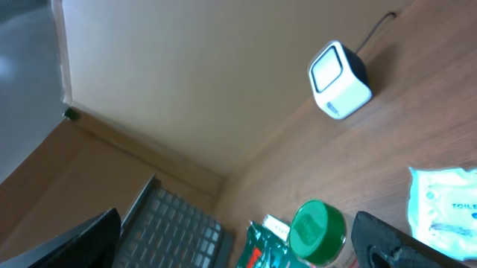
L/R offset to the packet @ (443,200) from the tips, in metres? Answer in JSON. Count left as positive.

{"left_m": -0.175}

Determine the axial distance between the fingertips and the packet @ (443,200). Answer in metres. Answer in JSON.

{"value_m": 0.091}

